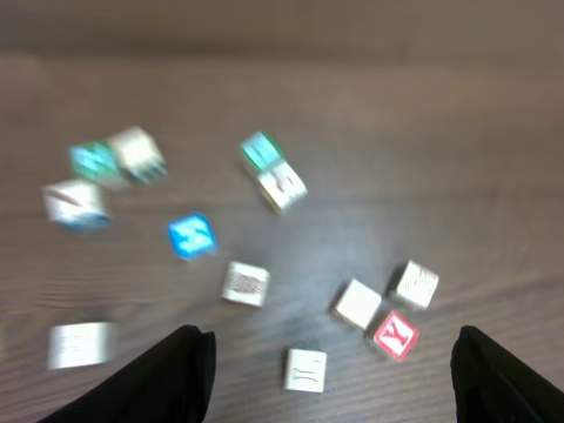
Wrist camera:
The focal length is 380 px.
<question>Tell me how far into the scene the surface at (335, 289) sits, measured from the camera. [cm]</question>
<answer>Maybe 35.5 centimeters.</answer>
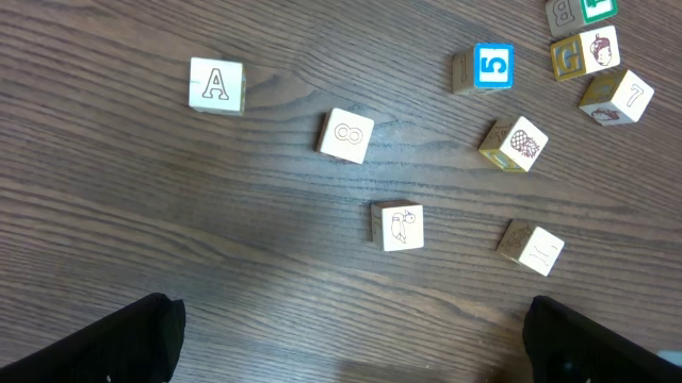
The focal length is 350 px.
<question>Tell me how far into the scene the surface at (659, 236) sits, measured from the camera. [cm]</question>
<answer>Maybe 32.0 centimeters.</answer>
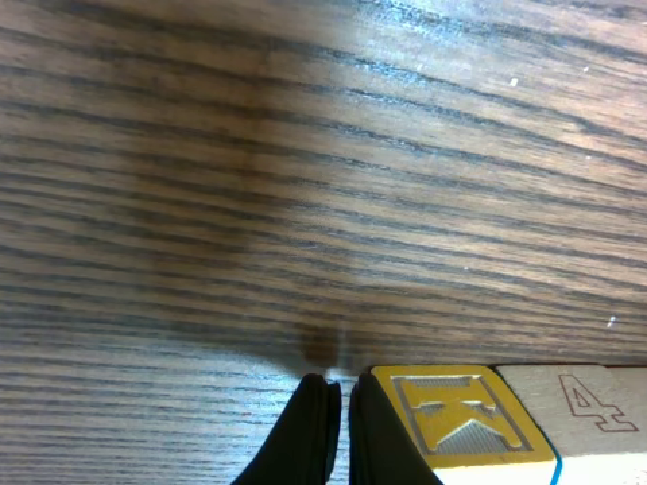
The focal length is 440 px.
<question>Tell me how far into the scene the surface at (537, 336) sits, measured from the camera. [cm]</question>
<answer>Maybe 10.5 centimeters.</answer>
